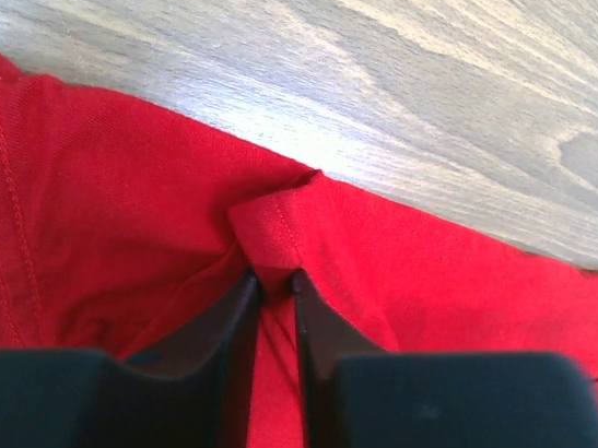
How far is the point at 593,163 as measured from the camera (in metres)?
0.263

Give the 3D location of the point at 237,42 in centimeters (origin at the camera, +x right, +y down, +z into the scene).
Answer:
(-1.9, -5.7, 13.2)

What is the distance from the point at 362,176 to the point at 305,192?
0.126ft

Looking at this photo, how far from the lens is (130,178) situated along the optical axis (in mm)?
119

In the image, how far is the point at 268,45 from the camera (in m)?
0.138

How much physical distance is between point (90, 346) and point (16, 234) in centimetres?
3.9

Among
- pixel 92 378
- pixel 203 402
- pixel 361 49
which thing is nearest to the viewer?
pixel 92 378

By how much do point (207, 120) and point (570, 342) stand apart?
0.950 feet

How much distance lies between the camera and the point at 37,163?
0.106m

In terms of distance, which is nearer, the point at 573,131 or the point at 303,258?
the point at 303,258

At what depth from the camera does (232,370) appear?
0.270 ft

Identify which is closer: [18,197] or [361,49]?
[18,197]

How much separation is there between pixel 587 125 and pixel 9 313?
292 mm

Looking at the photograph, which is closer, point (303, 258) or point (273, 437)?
point (303, 258)

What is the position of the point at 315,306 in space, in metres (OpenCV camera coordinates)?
(0.004, 0.020, 0.106)

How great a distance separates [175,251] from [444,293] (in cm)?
13.7

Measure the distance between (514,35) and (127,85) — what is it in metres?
0.173

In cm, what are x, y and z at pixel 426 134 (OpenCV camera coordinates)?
(5.5, -3.8, 18.4)

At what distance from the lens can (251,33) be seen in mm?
134

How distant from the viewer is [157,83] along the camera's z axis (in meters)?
0.124

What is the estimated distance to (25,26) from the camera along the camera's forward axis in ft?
0.342

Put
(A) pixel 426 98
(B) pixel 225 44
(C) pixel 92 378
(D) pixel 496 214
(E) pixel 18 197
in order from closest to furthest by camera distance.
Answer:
(C) pixel 92 378
(E) pixel 18 197
(B) pixel 225 44
(A) pixel 426 98
(D) pixel 496 214

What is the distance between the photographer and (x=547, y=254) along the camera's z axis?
263 millimetres
